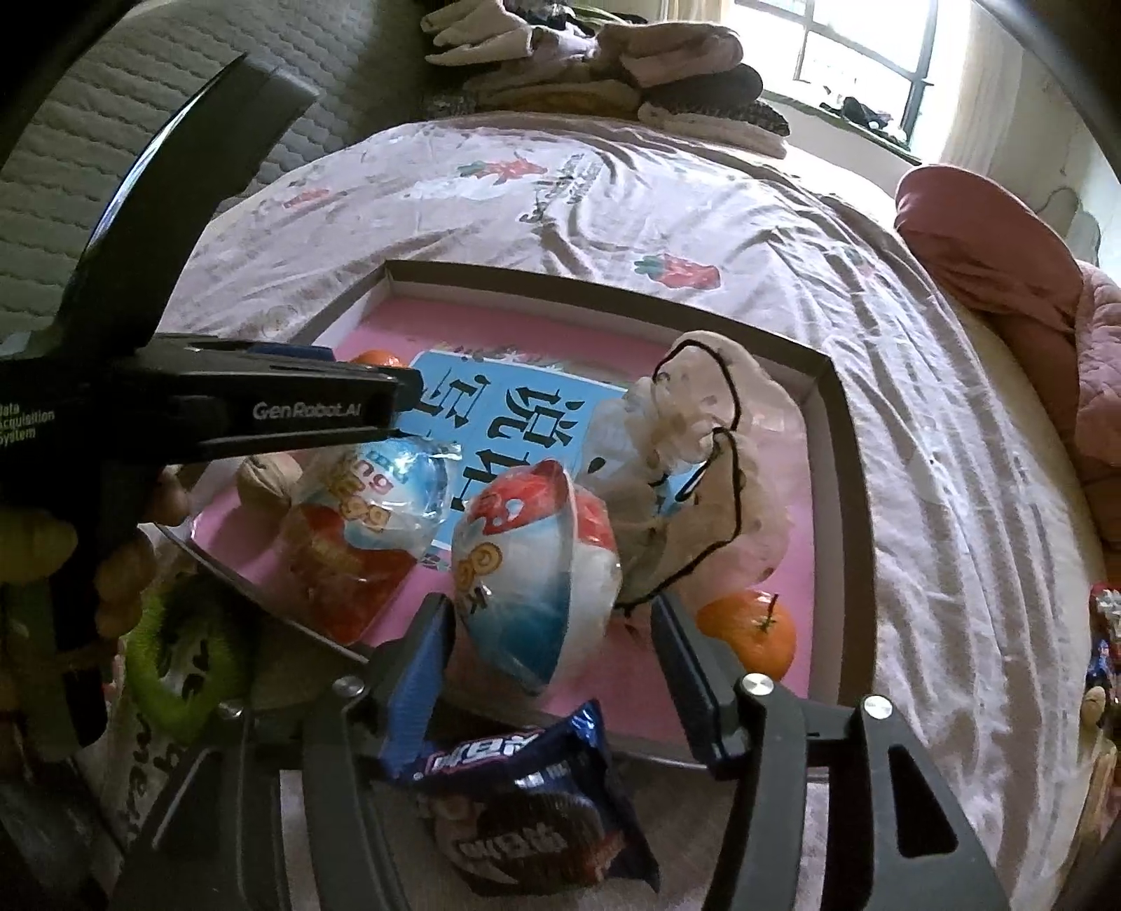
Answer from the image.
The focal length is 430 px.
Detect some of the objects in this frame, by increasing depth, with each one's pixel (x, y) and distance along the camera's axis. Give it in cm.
blue snack package: [537, 811], 8.0 cm
red white wrapped snack: [536, 569], 10.6 cm
red white wrapped snack: [361, 517], 12.1 cm
walnut: [266, 482], 15.0 cm
blue book: [503, 415], 20.7 cm
pink cardboard box: [408, 310], 25.8 cm

